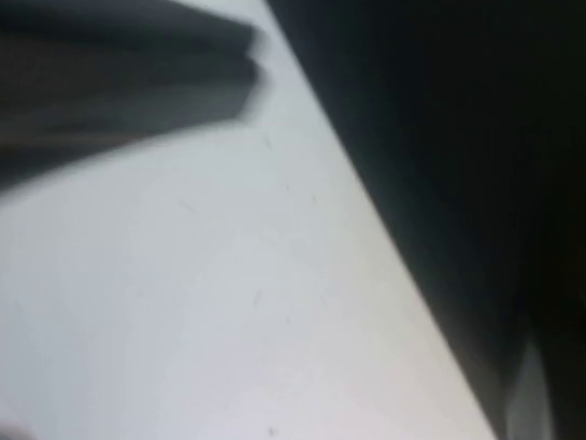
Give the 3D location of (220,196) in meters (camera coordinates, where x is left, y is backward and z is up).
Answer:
(0.024, -0.216, 0.008)

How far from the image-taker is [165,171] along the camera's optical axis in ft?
0.747

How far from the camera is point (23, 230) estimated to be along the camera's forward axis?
280mm

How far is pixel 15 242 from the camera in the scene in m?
0.285

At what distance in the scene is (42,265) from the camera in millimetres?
278

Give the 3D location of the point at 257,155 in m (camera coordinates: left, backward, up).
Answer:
(0.011, -0.205, 0.020)

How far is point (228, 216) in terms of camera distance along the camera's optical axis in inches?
8.52

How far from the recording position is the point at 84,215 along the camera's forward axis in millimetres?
255

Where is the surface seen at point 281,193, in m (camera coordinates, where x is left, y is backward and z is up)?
(0.004, -0.203, 0.008)

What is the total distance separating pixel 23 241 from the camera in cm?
28.2

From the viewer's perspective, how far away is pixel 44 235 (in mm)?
271

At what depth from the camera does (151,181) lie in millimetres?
232
